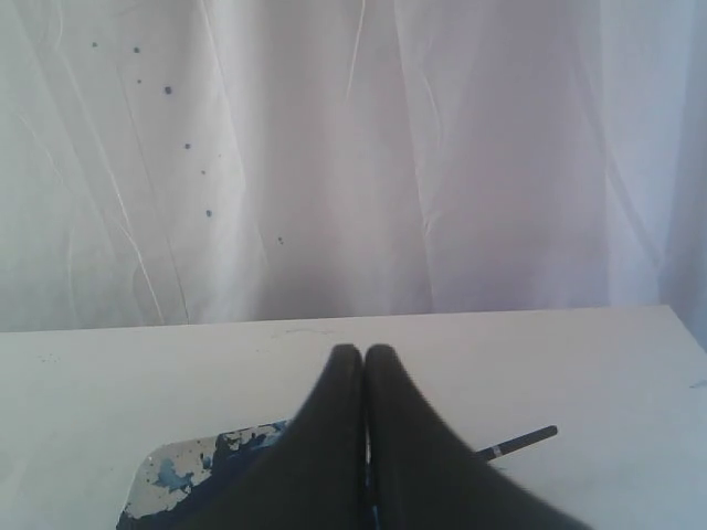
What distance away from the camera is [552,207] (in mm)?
734

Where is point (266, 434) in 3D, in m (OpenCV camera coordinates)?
(-0.087, 0.196, 0.556)

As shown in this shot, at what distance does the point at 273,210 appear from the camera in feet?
2.640

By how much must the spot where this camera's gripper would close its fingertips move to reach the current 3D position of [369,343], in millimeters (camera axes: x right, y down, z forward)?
(21, 98, 583)

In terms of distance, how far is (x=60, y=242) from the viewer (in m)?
0.903

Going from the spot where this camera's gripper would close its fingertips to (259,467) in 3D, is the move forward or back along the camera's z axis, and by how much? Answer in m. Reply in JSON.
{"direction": "back", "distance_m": 0.046}

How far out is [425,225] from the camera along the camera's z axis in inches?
30.38

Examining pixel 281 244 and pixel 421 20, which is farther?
pixel 281 244

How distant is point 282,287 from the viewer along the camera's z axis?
85.5cm

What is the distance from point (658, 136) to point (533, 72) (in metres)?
0.173

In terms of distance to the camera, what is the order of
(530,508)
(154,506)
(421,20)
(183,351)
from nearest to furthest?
(530,508)
(154,506)
(421,20)
(183,351)

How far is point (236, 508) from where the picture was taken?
6.4 cm

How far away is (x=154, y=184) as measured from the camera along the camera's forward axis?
0.834m

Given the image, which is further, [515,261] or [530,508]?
[515,261]

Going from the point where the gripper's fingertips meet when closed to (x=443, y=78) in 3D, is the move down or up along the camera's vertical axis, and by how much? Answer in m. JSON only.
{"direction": "up", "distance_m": 0.238}

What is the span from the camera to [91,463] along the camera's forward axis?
57.1 cm

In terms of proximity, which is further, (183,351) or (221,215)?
(221,215)

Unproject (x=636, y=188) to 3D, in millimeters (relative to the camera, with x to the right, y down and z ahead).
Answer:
(364, -69, 702)

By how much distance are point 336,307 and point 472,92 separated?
37.8cm

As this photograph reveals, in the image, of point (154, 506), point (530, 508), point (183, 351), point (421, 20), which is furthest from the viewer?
point (183, 351)

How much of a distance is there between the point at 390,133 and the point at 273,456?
67.3 cm

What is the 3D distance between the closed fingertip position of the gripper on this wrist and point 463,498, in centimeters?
5.8

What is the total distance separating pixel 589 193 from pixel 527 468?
381 millimetres

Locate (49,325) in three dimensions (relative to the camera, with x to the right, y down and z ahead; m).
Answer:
(-0.542, 0.149, 0.983)

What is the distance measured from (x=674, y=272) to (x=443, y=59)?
420 mm

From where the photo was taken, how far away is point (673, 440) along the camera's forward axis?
0.499m

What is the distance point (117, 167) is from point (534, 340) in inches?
25.32
